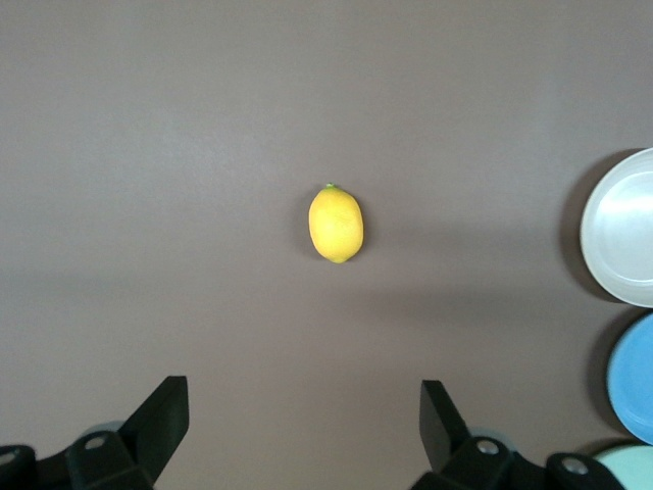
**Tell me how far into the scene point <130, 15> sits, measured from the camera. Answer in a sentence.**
The depth of point <130, 15> is 46.0 centimeters.

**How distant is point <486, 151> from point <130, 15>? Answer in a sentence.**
Point <130, 15> and point <486, 151> are 45.4 centimeters apart.

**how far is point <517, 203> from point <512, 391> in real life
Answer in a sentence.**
distance from point <512, 391> to point <517, 203> is roughly 25.0 centimeters

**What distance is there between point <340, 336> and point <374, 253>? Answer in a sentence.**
Point <340, 336> and point <374, 253> sit about 11.7 centimeters from each other.

